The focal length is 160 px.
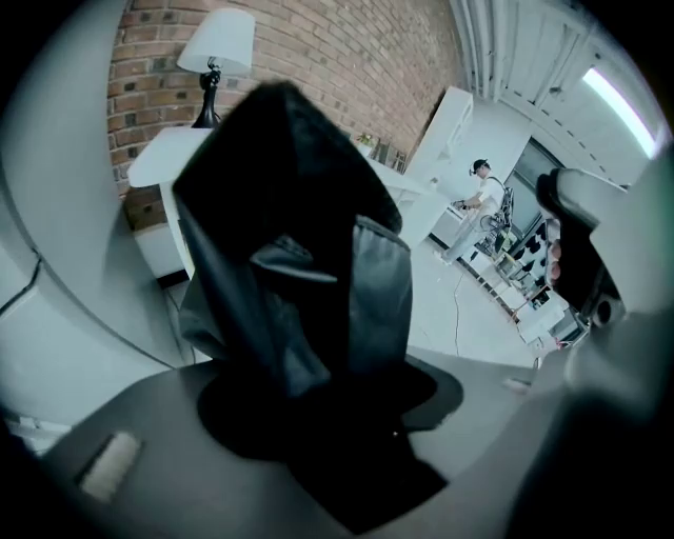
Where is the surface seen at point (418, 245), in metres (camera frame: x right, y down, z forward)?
(1.247, -0.320, 2.194)

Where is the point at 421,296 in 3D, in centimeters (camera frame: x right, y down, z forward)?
(80.9, 27.3, 136.0)

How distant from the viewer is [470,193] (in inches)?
78.18

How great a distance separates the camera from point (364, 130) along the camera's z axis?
0.905 metres

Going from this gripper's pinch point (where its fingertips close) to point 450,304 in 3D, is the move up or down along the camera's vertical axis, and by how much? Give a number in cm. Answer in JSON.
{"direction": "down", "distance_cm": 34.3}

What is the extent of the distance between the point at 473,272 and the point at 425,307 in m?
1.968

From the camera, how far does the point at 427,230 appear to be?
186.9 centimetres

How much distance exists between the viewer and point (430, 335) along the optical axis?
1067 mm

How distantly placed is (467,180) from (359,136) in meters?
2.313

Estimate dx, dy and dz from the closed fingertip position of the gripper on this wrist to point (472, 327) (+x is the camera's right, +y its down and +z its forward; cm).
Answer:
(142.6, 58.3, 118.2)

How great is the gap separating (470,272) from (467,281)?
0.509 m

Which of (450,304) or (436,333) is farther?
(450,304)

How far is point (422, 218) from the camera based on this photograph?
5.624 feet

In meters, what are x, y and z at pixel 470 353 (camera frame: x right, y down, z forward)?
(1.190, 0.760, 1.043)

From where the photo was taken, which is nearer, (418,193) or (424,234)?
(418,193)

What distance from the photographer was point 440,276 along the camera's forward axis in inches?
70.43

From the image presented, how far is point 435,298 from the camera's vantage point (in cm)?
141.6

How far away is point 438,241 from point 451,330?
196.0 cm

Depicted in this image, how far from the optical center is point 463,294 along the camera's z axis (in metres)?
1.710

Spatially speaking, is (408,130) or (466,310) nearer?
(408,130)

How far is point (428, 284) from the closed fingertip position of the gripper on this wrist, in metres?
1.740

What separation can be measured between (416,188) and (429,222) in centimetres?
118.2

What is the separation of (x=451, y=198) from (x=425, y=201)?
1139 mm

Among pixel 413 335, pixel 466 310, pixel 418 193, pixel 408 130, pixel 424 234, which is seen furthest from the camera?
pixel 424 234

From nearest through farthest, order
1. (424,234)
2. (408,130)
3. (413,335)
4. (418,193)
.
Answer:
(418,193) < (413,335) < (408,130) < (424,234)

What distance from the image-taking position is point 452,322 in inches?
49.21
